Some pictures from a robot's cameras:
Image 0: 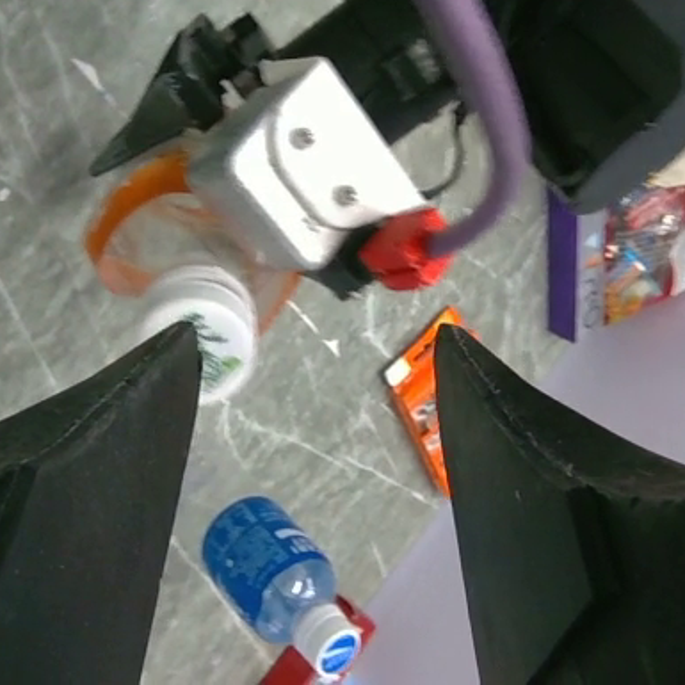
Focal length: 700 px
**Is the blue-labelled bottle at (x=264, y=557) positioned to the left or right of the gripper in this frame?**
left

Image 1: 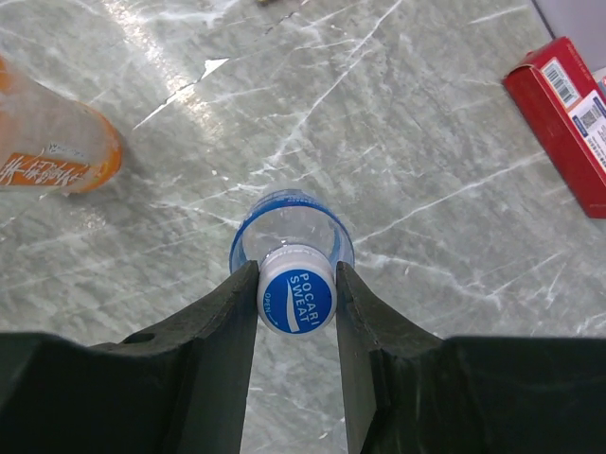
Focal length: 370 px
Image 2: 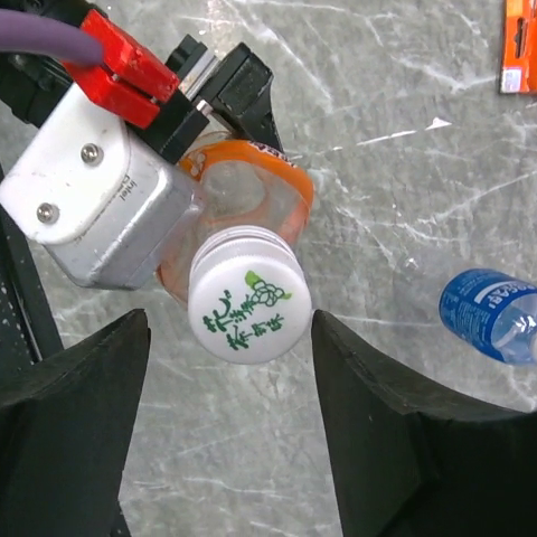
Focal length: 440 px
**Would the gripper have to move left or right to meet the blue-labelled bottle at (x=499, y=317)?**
right

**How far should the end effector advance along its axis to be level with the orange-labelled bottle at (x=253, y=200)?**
2.3 centimetres

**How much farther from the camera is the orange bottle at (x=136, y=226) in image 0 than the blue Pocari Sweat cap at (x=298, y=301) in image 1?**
6.5 centimetres

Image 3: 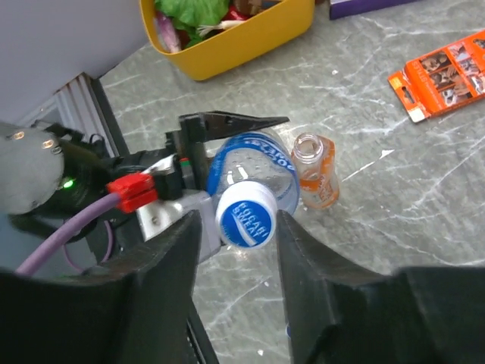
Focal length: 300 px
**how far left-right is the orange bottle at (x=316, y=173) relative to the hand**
8.0 centimetres to the right

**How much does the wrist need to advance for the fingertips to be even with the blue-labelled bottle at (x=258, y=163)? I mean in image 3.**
4.1 centimetres

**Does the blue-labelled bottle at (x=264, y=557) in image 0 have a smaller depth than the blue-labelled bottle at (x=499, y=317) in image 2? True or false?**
false

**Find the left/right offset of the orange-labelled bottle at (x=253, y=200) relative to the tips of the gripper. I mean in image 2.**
0.8 centimetres to the right

